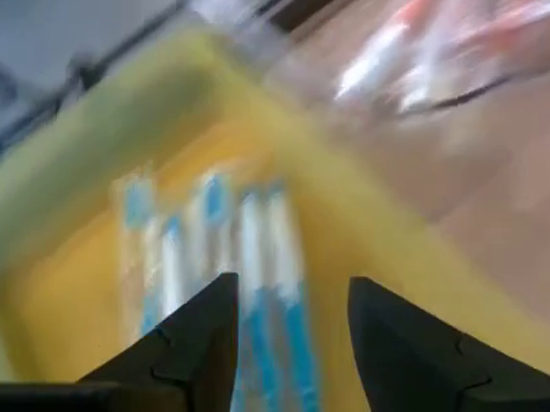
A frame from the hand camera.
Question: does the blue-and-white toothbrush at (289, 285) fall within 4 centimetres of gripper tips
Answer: No

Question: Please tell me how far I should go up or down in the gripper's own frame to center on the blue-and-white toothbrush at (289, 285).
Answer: Down by 3.8 centimetres

